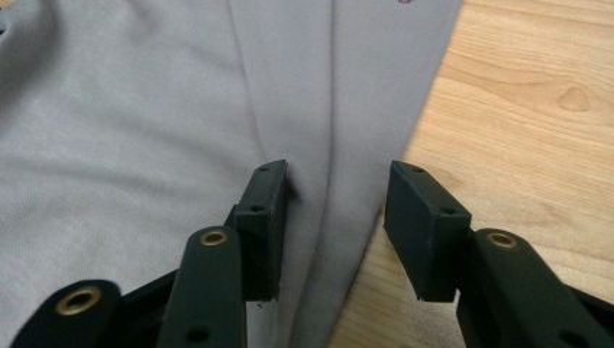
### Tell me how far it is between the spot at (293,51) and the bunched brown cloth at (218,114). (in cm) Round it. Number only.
not in frame

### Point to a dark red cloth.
no dark red cloth in view

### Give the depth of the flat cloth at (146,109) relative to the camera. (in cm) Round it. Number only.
13

